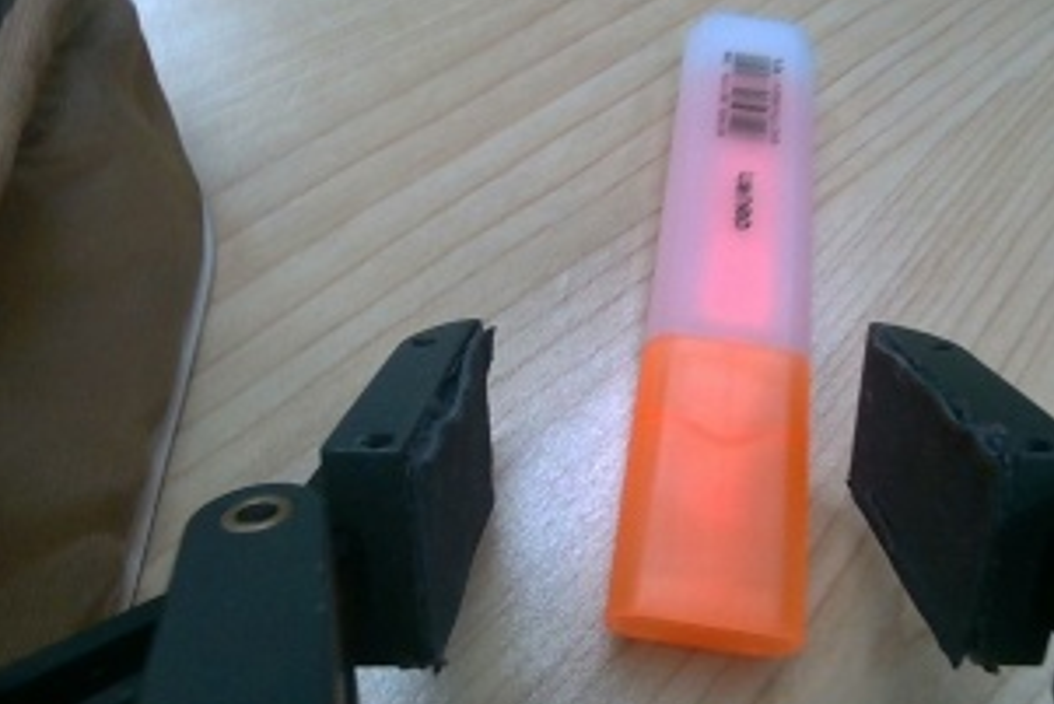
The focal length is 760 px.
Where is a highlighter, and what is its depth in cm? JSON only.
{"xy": [712, 530], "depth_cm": 9.3}
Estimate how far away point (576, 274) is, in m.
0.131
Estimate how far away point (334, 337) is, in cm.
12.2
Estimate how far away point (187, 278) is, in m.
0.119
